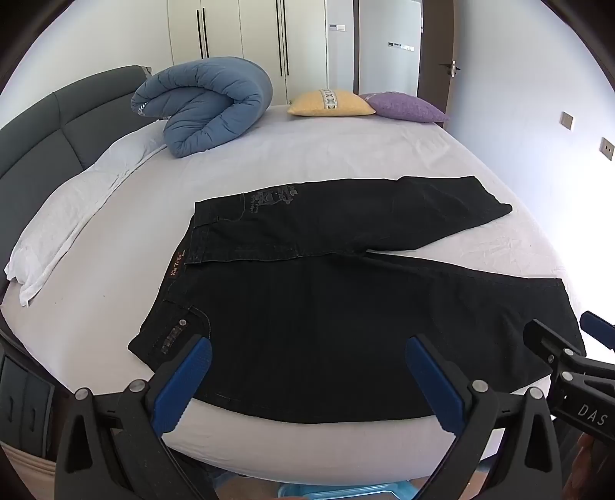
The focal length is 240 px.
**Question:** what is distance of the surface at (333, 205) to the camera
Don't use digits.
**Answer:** four hundred sixty-four millimetres

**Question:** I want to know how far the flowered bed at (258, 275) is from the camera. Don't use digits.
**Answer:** not in this picture

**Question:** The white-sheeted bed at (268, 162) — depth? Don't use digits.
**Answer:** six hundred fifty-four millimetres

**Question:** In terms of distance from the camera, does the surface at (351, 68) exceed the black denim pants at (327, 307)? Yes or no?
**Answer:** yes

